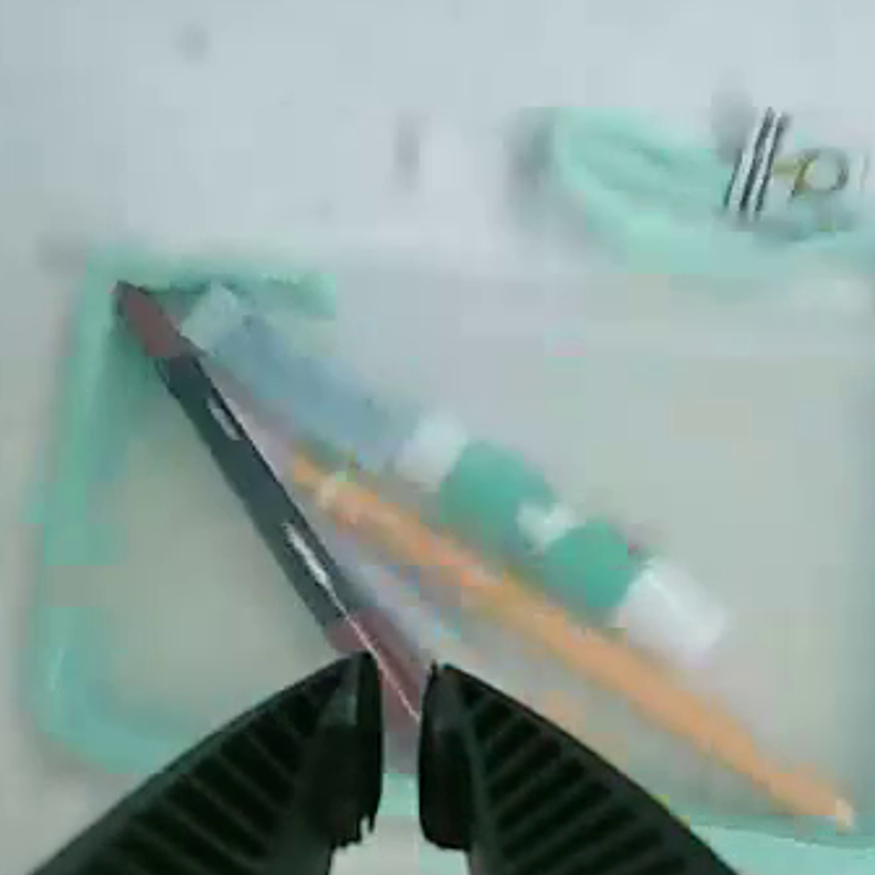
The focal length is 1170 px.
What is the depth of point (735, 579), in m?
0.277
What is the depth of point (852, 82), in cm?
28.3
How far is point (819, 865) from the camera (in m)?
0.272
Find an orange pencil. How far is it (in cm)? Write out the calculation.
Position in the image: (371, 516)
Endpoints: (289, 461), (853, 821)
Size in pixels = √((853 − 289)² + (821 − 461)²) = 669 px
True size ≈ 15.9 cm
Distance from the camera = focal length × true size ÷ size in pixels = 1170 × 15.9 ÷ 669 = 27.8 cm
